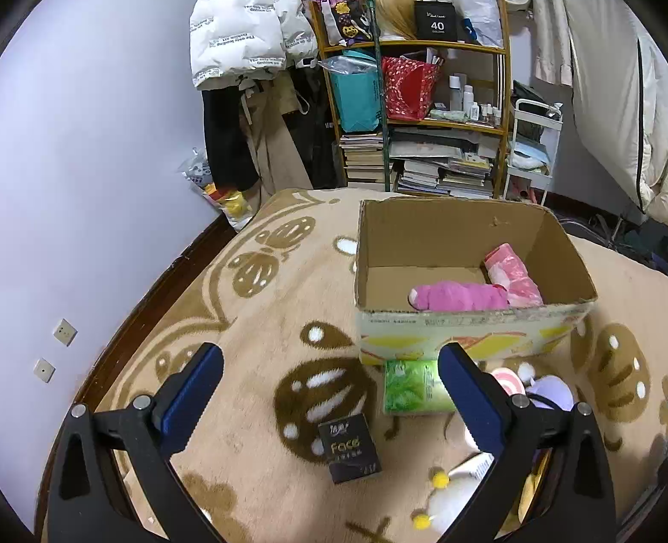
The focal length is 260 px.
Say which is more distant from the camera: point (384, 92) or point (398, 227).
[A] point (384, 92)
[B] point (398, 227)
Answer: [A]
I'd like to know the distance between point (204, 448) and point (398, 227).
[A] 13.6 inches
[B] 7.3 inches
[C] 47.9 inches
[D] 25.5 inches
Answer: [A]
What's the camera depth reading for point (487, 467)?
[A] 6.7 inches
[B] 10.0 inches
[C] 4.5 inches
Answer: [A]
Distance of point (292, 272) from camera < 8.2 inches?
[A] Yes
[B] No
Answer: [B]
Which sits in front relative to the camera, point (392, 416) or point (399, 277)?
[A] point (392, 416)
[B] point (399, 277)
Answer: [A]
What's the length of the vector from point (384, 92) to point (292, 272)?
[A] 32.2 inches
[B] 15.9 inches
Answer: [A]
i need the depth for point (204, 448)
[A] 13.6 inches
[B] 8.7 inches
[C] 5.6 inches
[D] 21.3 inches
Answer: [B]
